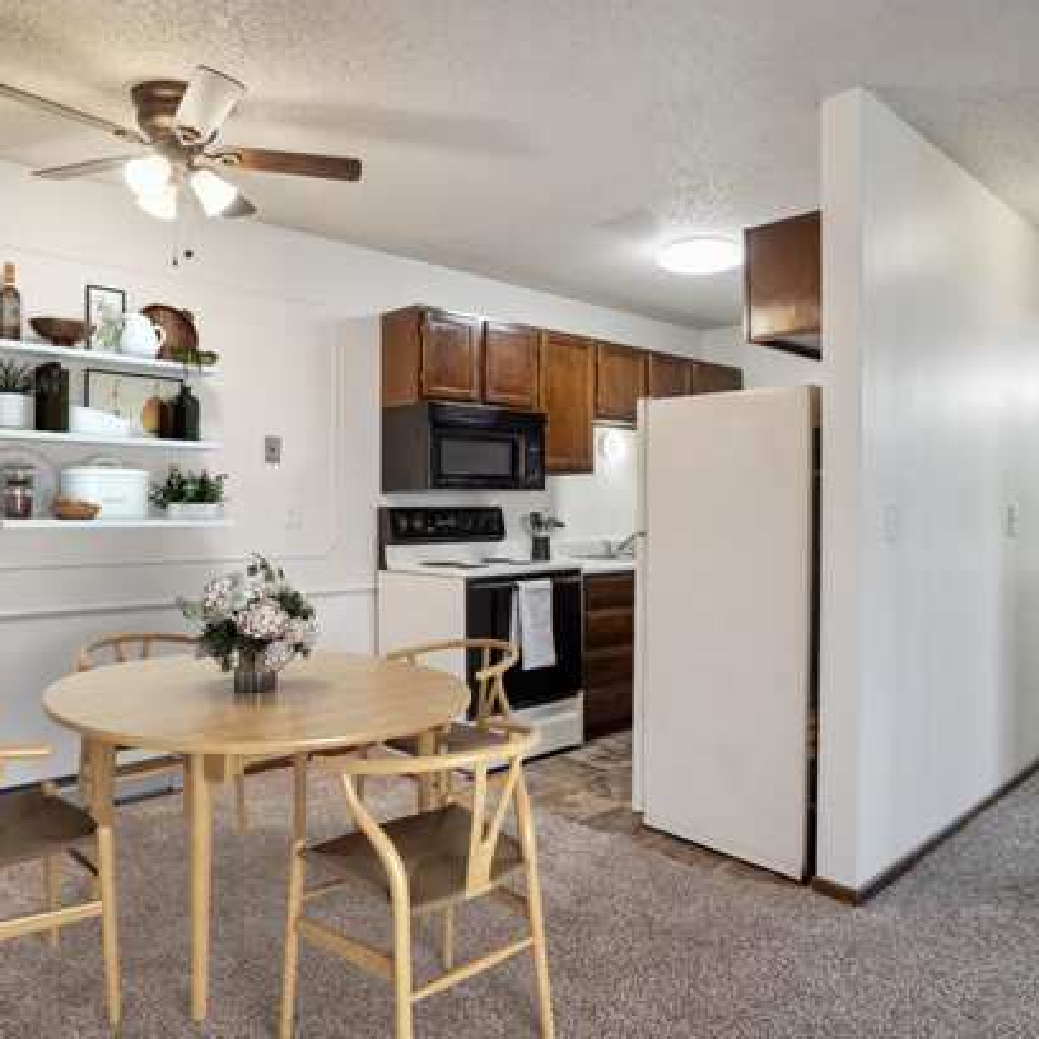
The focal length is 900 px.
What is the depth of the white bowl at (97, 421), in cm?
336.9
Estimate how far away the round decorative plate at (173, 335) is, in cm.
367.6
